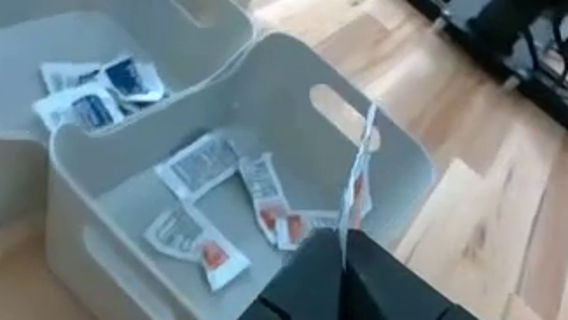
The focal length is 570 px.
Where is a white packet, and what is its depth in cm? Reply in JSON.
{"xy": [201, 166], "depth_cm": 35.9}
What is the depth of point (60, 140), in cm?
24.8
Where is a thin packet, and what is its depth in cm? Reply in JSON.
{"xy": [81, 105], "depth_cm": 33.7}
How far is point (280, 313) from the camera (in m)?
0.071
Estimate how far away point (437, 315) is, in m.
0.071
